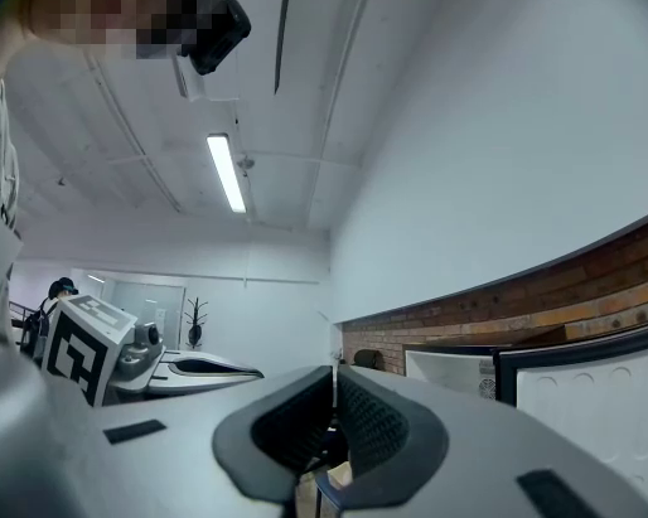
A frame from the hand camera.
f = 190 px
farther from camera (the spot at pixel (448, 165) vs the spot at pixel (221, 366)): The spot at pixel (448, 165)
sensor-to-spot at pixel (383, 232) distance: 144cm
nearest pick (the spot at pixel (342, 282), the spot at pixel (184, 388)): The spot at pixel (184, 388)
measured distance the spot at pixel (448, 165) to the spot at pixel (190, 240): 381cm
